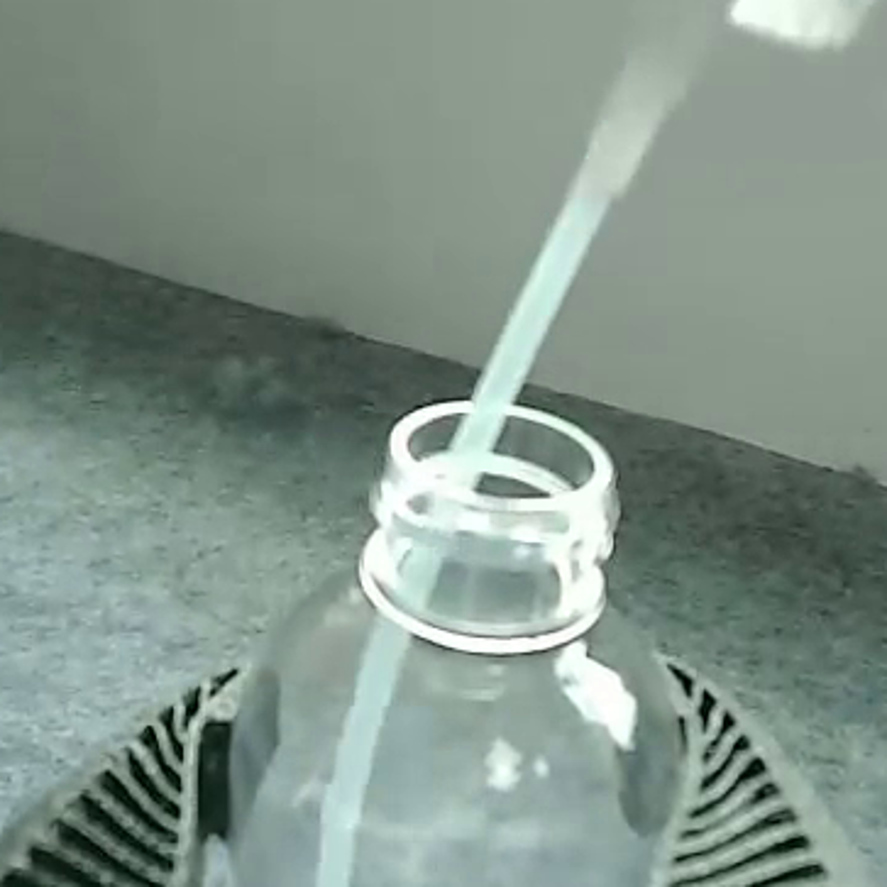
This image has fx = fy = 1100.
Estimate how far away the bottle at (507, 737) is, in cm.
11.4
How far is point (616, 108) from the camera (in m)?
0.430
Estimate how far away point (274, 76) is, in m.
0.484
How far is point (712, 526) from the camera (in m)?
0.410
